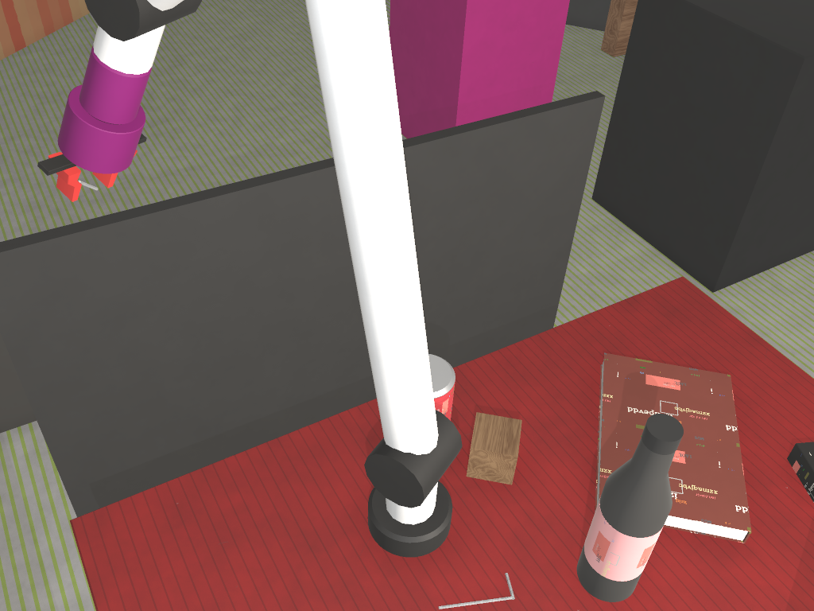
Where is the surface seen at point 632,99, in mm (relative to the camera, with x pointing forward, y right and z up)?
(2461, 708, 648)

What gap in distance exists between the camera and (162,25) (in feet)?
2.192

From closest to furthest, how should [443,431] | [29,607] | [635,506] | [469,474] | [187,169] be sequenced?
1. [635,506]
2. [443,431]
3. [469,474]
4. [29,607]
5. [187,169]

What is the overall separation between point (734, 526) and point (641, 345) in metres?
0.293

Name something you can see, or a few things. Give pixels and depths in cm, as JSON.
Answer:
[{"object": "book", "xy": [699, 450], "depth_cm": 89.3}, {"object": "block", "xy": [494, 448], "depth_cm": 84.7}]

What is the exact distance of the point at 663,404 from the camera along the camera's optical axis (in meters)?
0.943

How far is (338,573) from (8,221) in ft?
7.265

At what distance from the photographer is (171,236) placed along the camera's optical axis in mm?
965

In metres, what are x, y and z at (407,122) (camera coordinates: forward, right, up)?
(3.001, 0.002, 0.702)

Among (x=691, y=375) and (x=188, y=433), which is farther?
(x=188, y=433)

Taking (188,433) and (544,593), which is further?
(188,433)

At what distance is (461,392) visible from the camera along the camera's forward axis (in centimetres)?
97.5

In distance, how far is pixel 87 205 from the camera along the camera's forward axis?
2.632m

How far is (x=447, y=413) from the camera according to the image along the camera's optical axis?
842 millimetres

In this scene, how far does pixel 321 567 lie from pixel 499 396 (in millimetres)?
311

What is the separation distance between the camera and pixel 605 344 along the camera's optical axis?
1.051 meters

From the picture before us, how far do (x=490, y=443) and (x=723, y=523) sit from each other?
0.840 feet

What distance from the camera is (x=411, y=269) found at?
61.5 cm
